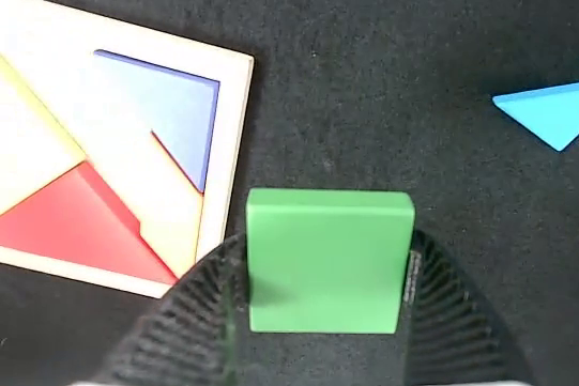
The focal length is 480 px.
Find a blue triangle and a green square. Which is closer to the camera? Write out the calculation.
Blue triangle: at (554, 112), depth: about 18.4 cm
Green square: at (326, 249), depth: about 11.8 cm
Compare the depths: 11.8 < 18.4
Answer: green square
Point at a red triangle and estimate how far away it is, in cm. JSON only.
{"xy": [75, 220], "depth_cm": 21.1}
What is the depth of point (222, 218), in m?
0.210
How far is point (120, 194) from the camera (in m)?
0.207
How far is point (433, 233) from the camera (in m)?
0.216
